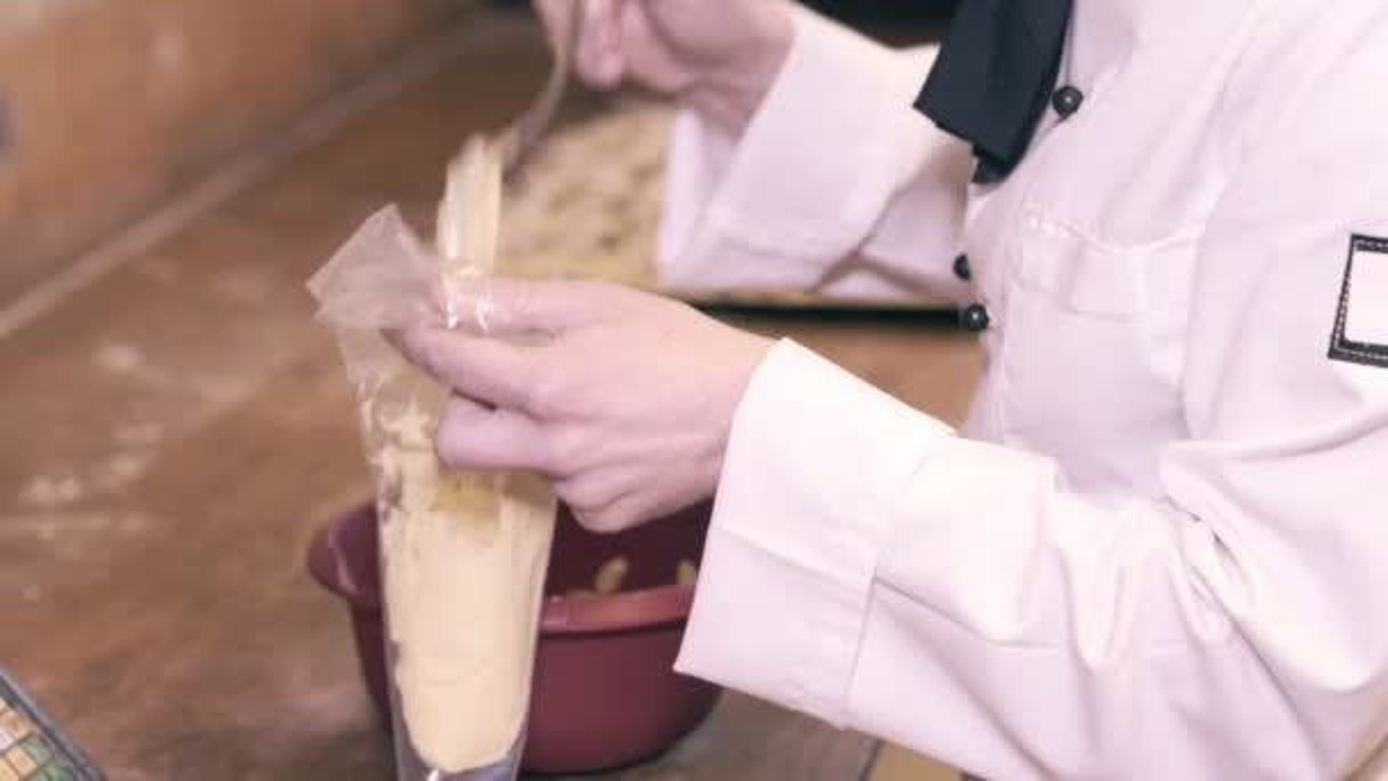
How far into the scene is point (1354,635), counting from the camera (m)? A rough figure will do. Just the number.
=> 1.2
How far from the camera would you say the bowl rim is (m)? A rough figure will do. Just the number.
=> 1.4
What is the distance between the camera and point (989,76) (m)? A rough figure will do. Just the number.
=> 1.4
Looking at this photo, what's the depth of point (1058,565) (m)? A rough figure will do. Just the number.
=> 1.3
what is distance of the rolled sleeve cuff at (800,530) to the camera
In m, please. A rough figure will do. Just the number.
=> 1.3
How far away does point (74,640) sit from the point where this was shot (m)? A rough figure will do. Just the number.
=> 1.6
